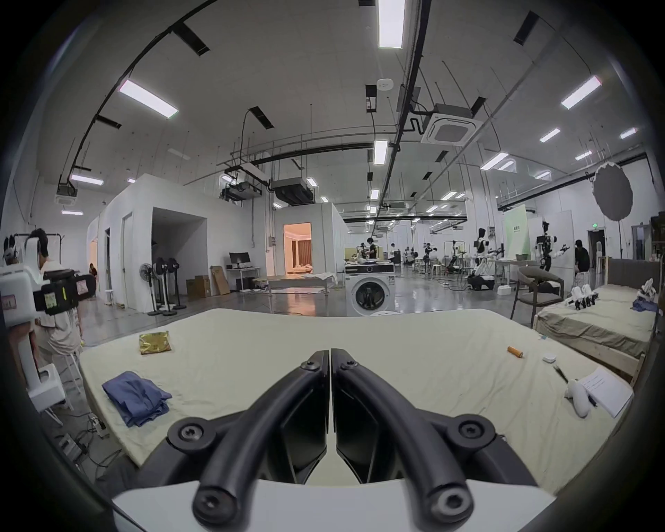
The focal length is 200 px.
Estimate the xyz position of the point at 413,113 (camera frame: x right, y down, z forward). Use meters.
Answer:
(1.480, -2.813, 2.693)

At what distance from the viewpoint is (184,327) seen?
0.92m

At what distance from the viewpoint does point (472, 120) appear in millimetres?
2294

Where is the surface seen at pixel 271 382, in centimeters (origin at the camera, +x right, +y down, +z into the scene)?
(-18.9, 35.8, 51.9)

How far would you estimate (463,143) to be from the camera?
3.06m

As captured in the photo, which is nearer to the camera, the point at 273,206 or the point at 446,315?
the point at 446,315

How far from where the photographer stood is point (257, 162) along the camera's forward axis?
472.9 cm

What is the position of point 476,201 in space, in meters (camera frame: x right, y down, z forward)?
(5.277, -2.396, 5.746)

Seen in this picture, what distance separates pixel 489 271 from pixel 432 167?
608.5cm

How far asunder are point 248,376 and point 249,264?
6565 millimetres

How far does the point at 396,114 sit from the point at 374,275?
5.57 m

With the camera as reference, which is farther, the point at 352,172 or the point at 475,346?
the point at 352,172

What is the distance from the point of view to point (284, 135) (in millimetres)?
5768

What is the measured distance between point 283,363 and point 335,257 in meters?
6.92

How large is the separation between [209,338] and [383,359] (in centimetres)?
80.9

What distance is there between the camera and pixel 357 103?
4358 millimetres

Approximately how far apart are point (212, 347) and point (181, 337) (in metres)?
0.24

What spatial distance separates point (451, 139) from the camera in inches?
118.63

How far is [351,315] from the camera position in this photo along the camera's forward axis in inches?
92.29

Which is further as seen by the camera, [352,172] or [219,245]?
[352,172]

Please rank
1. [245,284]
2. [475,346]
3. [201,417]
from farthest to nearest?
[245,284] → [475,346] → [201,417]

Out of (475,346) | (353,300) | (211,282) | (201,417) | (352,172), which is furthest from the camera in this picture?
(352,172)

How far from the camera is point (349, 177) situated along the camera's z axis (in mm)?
8737
